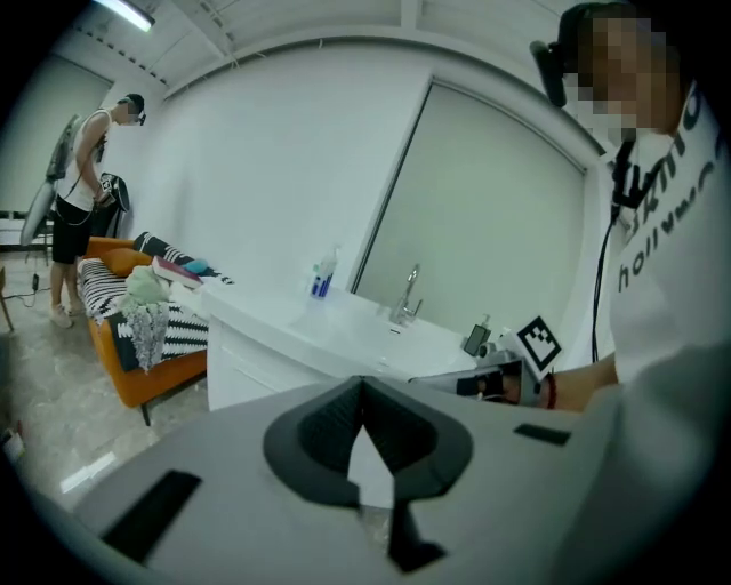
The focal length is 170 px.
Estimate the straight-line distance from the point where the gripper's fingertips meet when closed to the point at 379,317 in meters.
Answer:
0.633

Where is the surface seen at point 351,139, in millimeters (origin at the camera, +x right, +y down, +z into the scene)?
(-70, -798, 730)

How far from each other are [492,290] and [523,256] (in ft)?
1.071

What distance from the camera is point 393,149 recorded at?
0.716 meters

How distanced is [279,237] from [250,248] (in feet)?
0.647

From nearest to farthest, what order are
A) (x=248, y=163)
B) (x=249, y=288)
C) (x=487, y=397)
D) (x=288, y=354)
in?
1. (x=487, y=397)
2. (x=288, y=354)
3. (x=249, y=288)
4. (x=248, y=163)

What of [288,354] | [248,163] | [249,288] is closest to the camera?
[288,354]

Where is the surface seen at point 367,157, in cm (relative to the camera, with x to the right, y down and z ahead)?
(1.3, -67.6, 73.3)

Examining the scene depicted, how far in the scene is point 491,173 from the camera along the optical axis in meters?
0.823

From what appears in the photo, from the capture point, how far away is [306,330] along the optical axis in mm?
358

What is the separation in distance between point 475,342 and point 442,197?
2.643 ft

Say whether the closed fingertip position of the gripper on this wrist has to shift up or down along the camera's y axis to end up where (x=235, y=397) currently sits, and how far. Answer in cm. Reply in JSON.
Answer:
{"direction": "down", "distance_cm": 24.9}

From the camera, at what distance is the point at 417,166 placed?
87.7 cm

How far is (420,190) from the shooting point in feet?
2.928

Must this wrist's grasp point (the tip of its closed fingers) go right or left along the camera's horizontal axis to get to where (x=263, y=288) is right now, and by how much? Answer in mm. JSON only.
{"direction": "left", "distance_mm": 355}

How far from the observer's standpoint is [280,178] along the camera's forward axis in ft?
2.580

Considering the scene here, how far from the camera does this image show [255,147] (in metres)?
0.784

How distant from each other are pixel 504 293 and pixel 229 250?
66.64 inches

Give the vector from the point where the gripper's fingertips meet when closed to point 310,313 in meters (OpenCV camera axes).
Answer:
(-0.166, 0.008, 0.375)

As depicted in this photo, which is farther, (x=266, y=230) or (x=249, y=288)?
(x=266, y=230)

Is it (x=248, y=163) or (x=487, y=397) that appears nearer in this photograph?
(x=487, y=397)

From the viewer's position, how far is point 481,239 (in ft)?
2.901

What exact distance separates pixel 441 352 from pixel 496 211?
36.33 inches

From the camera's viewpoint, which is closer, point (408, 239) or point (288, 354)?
point (288, 354)

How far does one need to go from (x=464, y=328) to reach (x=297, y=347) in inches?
38.58

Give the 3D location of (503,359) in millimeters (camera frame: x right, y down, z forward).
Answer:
(167, 81, 168)

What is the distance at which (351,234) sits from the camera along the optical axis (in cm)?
77.9
